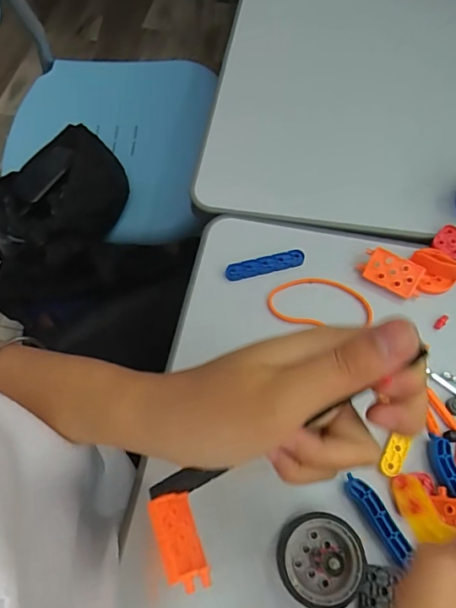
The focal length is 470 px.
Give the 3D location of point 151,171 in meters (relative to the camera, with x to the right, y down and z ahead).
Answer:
(-0.137, -0.236, 0.840)

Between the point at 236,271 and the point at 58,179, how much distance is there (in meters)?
0.48

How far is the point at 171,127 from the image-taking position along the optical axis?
2.833ft

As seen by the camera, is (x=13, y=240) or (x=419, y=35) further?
(x=13, y=240)

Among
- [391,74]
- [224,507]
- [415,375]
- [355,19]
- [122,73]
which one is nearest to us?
[415,375]

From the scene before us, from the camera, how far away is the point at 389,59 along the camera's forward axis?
68.3 centimetres

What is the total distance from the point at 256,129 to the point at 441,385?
590 mm

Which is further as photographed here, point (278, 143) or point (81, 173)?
point (278, 143)

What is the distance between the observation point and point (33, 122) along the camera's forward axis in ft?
3.08

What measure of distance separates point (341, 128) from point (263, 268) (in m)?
0.52

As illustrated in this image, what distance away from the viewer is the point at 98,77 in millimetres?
906

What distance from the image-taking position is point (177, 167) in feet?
2.76

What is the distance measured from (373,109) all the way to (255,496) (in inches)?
26.29

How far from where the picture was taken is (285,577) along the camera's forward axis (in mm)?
267

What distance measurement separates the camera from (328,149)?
0.81 meters

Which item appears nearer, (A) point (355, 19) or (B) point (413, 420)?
(B) point (413, 420)

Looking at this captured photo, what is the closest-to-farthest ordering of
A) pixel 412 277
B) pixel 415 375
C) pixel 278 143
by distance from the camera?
pixel 415 375 < pixel 412 277 < pixel 278 143

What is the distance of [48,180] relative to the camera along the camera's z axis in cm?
73.4

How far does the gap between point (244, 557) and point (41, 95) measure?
0.93m

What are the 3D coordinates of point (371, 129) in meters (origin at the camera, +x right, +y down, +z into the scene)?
(0.237, -0.289, 0.780)

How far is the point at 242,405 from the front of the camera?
18.0 centimetres

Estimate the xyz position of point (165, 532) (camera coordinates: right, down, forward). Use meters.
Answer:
(-0.030, 0.111, 0.228)

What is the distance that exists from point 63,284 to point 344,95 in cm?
53.1
